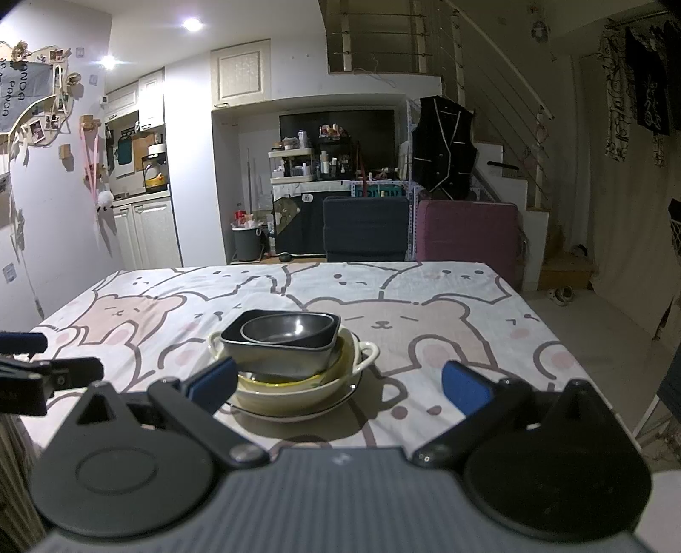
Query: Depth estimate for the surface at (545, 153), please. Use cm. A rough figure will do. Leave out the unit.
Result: 196
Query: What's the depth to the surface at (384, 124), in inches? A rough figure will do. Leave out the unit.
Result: 92
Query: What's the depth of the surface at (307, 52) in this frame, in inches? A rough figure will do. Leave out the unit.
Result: 69
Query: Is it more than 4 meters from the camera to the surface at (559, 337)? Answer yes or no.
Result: no
